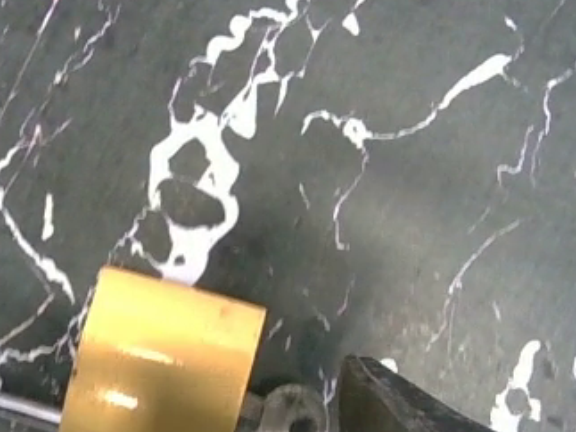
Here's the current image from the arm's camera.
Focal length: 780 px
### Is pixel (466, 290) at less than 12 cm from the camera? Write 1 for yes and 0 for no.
0

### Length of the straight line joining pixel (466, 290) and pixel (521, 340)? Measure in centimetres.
2 cm

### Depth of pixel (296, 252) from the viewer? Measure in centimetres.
19 cm

